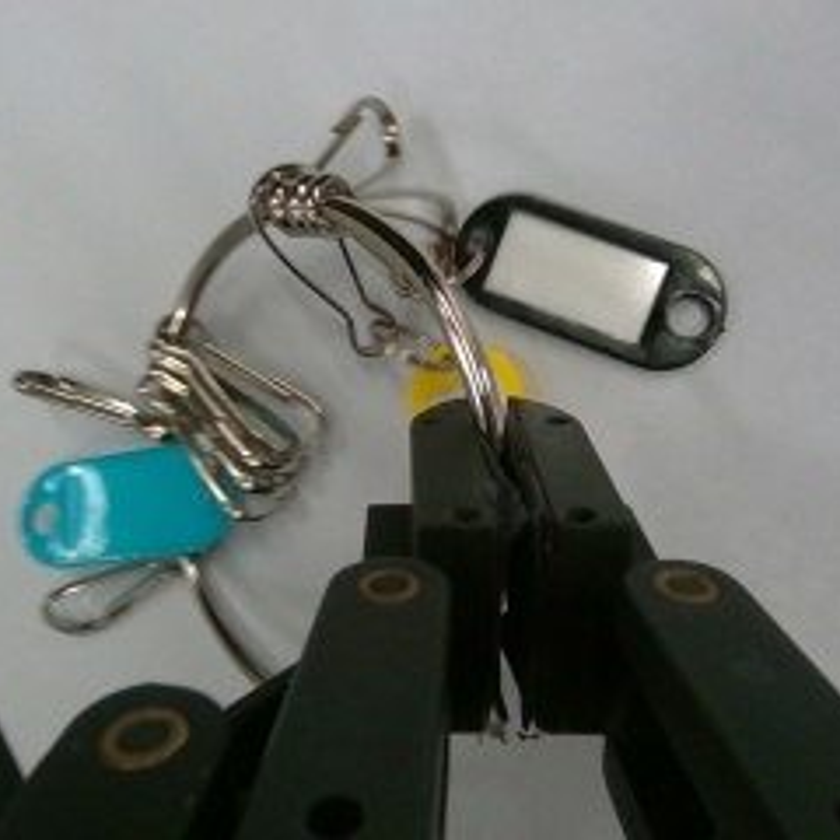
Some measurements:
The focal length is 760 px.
**i need the depth for the blue key tag
No need to be exact. Say it as you would aloud.**
six inches

**Verify: width of the blue key tag > 2 inches? (yes/no)**
no

